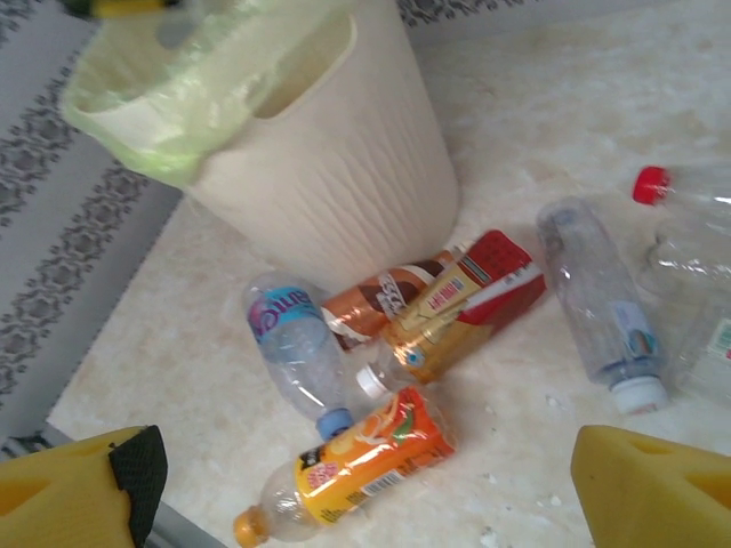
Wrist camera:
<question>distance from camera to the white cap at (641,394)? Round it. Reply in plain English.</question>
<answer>It's roughly 12 in from the lens.</answer>
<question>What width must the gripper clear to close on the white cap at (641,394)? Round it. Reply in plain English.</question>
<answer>The white cap at (641,394): about 1 in.</answer>
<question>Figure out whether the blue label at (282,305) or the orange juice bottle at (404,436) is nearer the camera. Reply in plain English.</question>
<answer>The orange juice bottle, by the look of it.</answer>
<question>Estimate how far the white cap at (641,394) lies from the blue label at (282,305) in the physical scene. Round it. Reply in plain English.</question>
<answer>Just about 12 in.</answer>
